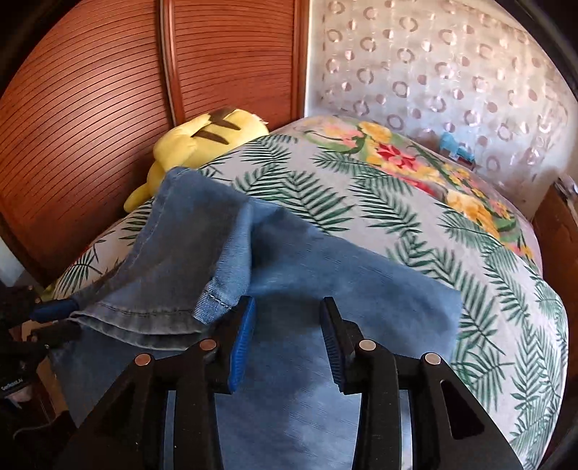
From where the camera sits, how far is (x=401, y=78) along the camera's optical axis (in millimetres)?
1178

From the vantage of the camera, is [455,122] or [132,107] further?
[455,122]

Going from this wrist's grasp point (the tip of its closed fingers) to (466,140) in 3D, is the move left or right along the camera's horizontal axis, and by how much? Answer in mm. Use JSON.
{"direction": "right", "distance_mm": 1380}

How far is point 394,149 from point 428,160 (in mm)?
202

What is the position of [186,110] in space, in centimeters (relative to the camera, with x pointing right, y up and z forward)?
(-32.3, 43.7, 57.0)

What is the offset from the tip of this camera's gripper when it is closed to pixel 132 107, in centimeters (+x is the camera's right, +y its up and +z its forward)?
(-43.4, 42.5, 29.4)

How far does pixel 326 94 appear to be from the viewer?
165.6 cm

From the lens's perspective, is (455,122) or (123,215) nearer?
(123,215)

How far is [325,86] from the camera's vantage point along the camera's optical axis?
5.241 ft

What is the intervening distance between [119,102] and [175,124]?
212 millimetres

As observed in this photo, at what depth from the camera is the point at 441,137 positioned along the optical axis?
1.295m

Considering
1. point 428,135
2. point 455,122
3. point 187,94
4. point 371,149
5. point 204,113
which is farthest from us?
point 428,135

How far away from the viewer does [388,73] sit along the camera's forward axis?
1.209 meters

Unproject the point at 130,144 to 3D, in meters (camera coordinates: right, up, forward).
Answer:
(-0.453, 0.296, 0.484)

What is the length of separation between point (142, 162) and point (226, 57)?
463mm

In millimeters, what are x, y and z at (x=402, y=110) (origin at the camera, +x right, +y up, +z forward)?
(919, 1075, 1368)

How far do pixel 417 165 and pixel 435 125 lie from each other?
2.786 feet

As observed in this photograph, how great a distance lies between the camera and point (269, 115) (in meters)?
0.895

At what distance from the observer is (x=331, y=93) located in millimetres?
1617

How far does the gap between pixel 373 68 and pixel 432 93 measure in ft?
1.656

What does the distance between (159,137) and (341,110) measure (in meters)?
1.676

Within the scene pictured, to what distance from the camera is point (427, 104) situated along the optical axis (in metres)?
1.199

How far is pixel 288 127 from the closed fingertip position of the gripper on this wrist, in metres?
1.082

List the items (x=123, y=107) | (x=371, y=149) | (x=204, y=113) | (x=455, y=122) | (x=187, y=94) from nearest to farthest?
(x=123, y=107) < (x=187, y=94) < (x=204, y=113) < (x=371, y=149) < (x=455, y=122)

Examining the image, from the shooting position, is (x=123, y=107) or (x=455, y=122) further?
(x=455, y=122)

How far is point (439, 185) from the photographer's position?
809 millimetres
